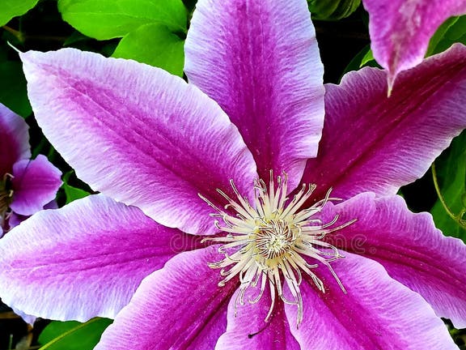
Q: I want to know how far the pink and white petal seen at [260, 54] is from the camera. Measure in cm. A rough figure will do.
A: approximately 27 centimetres
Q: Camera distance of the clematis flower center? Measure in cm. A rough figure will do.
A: approximately 29 centimetres
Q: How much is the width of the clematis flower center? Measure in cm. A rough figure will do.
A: approximately 4 centimetres
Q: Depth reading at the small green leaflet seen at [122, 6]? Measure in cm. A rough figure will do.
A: approximately 31 centimetres
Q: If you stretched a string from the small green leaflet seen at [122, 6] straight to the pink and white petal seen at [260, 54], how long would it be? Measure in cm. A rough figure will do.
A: approximately 6 centimetres
